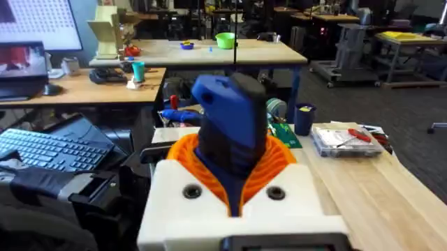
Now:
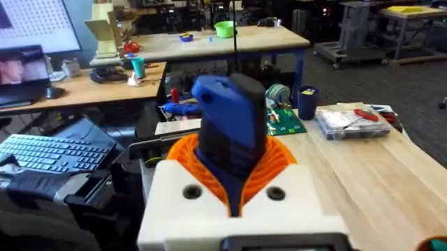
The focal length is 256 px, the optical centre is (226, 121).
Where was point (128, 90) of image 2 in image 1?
[127, 93]
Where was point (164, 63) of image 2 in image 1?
[164, 69]
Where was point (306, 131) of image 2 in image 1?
[301, 147]
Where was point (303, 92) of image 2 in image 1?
[300, 108]
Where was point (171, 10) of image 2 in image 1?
[174, 18]
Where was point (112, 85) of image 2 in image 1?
[110, 87]
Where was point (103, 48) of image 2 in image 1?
[103, 49]
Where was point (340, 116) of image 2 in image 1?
[334, 134]
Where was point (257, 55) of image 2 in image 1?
[255, 68]
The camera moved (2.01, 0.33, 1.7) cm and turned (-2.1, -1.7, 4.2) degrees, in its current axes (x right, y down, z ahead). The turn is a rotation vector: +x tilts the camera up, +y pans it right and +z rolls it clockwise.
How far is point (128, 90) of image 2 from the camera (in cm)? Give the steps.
Same point in image 1: (127, 93)
Lens distortion: small
Without the rotation = (127, 93) rotated by (2.1, 1.7, -4.2) degrees = (133, 91)
Parallax in x = 133 - 128 = 5 px, too small to triangulate
Estimated depth ≈ 144.3 cm
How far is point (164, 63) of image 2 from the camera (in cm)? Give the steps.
Same point in image 1: (164, 69)
Lens distortion: small
Without the rotation = (164, 69) rotated by (2.1, 1.7, -4.2) degrees = (168, 64)
Parallax in x = 168 - 164 = 4 px, too small to triangulate
Estimated depth ≈ 179.6 cm
